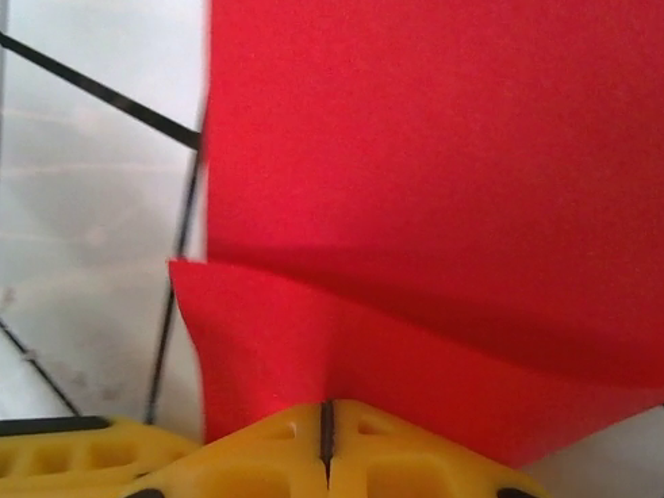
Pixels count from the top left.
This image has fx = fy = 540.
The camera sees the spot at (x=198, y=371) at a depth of twelve centimetres.
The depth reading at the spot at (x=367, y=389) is nine centimetres.
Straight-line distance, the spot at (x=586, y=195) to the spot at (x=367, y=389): five centimetres.
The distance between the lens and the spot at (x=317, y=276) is ten centimetres.
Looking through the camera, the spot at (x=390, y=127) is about eight centimetres away.
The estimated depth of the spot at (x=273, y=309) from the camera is ten centimetres.
